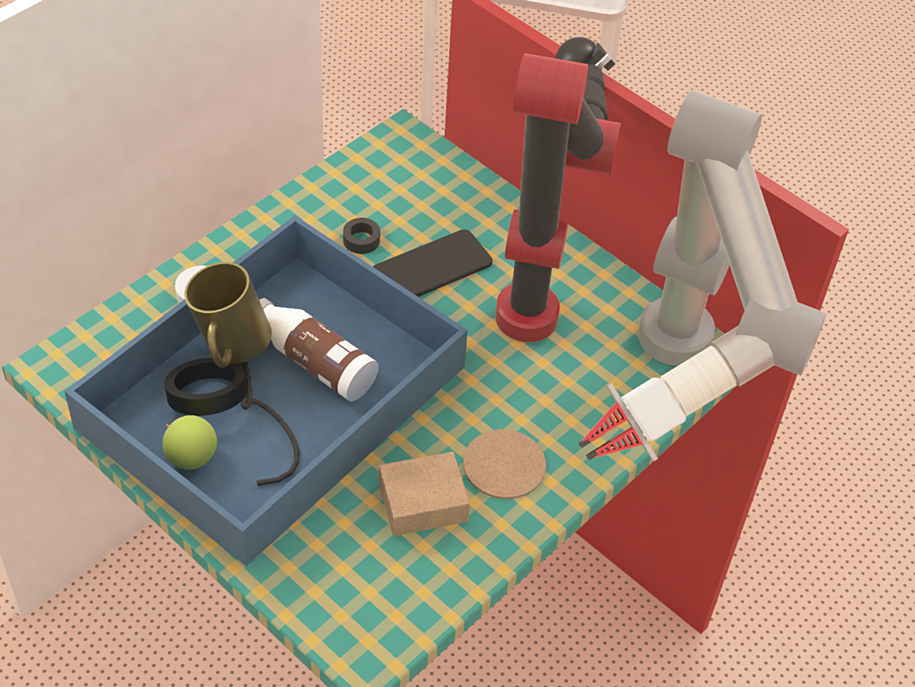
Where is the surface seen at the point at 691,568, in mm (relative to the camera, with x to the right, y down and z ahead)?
(406, 389, 2631)

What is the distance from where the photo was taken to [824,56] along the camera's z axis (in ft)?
12.43

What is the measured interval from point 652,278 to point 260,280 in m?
0.60

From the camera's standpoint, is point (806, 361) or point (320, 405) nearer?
point (806, 361)

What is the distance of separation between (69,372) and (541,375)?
606mm

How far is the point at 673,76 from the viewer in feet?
12.18

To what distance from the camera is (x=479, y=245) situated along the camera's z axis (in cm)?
210.4

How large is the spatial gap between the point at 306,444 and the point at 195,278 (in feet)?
0.81

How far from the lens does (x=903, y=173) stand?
11.588 ft

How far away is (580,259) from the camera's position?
2.11 metres

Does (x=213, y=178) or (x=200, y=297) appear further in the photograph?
(x=213, y=178)

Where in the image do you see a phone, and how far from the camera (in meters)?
(437, 262), 2.079 meters

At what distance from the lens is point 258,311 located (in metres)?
1.89

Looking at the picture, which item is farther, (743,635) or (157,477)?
(743,635)

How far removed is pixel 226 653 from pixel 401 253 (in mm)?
933

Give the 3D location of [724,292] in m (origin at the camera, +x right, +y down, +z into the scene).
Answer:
(0.381, -0.072, 2.162)

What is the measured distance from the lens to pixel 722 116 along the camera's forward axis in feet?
5.37

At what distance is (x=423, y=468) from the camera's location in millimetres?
1822
